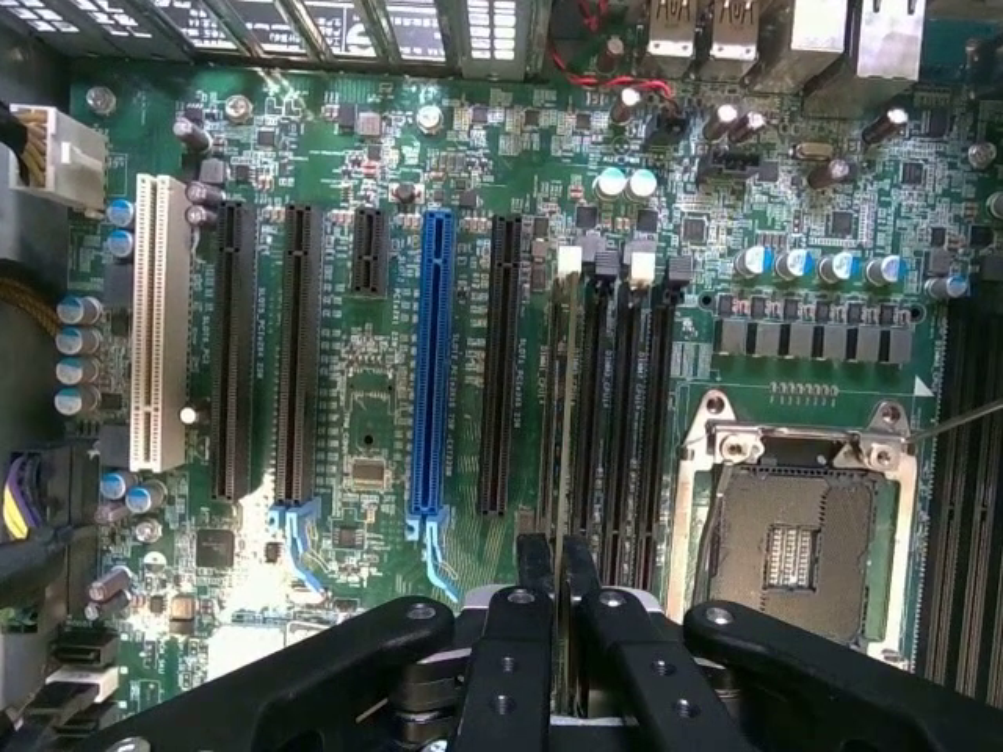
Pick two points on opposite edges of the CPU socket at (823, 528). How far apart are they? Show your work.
Physical size ≈ 7.7 cm
Opposite edges: (672, 519), (911, 534)
Size in pixels = √((911 − 672)² + (534 − 519)²) = 239 px
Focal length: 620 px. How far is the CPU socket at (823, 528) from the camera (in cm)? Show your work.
Distance from the camera = focal length × physical size ÷ size in pixels = 620 × 7.7 ÷ 239 = 20.0 cm
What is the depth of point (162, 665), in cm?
19.3
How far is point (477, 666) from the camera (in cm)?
8.7
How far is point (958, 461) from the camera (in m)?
0.190
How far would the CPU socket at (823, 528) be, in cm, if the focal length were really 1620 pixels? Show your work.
Distance from the camera = focal length × physical size ÷ size in pixels = 1620 × 7.7 ÷ 239 = 52.2 cm
